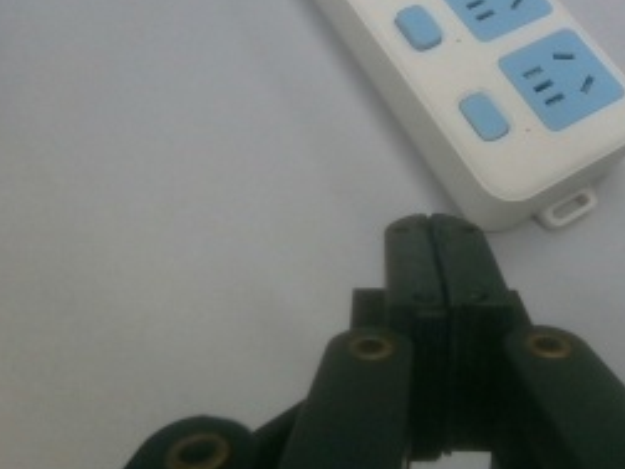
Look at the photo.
<question>What is the depth value of the spot at x=514, y=269?
a: 7.3in
b: 14.2in</question>
<answer>a</answer>
<question>What is the depth value of the spot at x=529, y=209?
a: 6.9in
b: 3.1in
c: 4.7in
d: 2.1in</question>
<answer>a</answer>
<question>What is the depth value of the spot at x=308, y=45?
a: 8.9in
b: 3.6in
c: 13.8in
d: 5.7in</question>
<answer>a</answer>
<question>What is the depth value of the spot at x=380, y=93?
a: 8.5in
b: 5.2in</question>
<answer>a</answer>
<question>What is the depth value of the spot at x=345, y=415?
a: 2.4in
b: 4.8in</question>
<answer>a</answer>
<question>What is the depth value of the spot at x=427, y=165?
a: 8.0in
b: 3.8in</question>
<answer>a</answer>
<question>depth of the spot at x=95, y=48
a: 9.1in
b: 3.2in
c: 1.9in
d: 5.4in</question>
<answer>a</answer>
